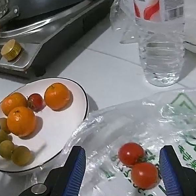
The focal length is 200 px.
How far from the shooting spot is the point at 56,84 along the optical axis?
304 millimetres

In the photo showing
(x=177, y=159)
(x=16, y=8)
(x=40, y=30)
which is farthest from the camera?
(x=16, y=8)

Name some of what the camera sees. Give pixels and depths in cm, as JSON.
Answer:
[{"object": "plate", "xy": [77, 92], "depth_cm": 30.7}]

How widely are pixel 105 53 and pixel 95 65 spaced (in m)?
0.05

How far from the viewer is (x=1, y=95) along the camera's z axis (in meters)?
0.41

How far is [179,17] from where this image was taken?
0.23 m

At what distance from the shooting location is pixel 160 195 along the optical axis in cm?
18.7

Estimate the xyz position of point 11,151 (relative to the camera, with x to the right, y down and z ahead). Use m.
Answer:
(-0.120, 0.073, 0.256)

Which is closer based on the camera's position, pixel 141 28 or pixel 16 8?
pixel 141 28

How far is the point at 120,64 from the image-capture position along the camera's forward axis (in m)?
0.38

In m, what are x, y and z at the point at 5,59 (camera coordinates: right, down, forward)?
(-0.189, -0.077, 0.377)

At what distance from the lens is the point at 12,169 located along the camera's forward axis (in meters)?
0.23

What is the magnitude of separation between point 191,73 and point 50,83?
9.39 inches

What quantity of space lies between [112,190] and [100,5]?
436 mm

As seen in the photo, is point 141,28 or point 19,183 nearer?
point 19,183

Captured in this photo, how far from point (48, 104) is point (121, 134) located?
0.13 m

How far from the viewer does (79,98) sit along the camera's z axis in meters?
0.30

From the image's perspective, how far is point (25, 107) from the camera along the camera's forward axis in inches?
11.16
